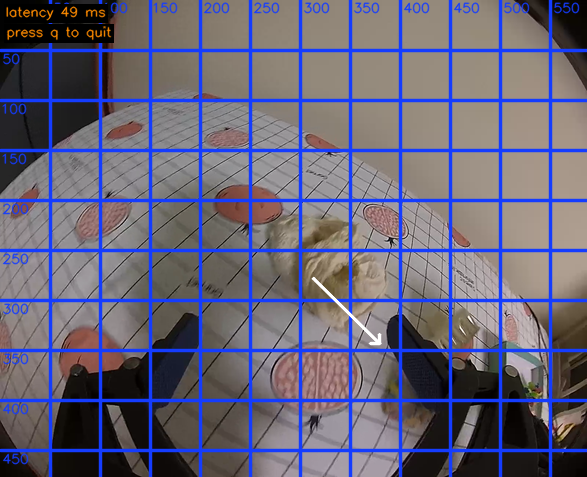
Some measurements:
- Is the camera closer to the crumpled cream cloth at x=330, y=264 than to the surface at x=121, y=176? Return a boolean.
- true
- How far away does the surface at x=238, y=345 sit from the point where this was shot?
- 151 mm
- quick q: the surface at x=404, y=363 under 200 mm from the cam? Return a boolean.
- true
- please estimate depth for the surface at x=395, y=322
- 97 mm
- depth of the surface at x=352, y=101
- 333 mm
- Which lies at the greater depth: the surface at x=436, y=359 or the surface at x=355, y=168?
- the surface at x=355, y=168
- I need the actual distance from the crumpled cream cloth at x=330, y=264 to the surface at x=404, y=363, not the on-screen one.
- 91 mm
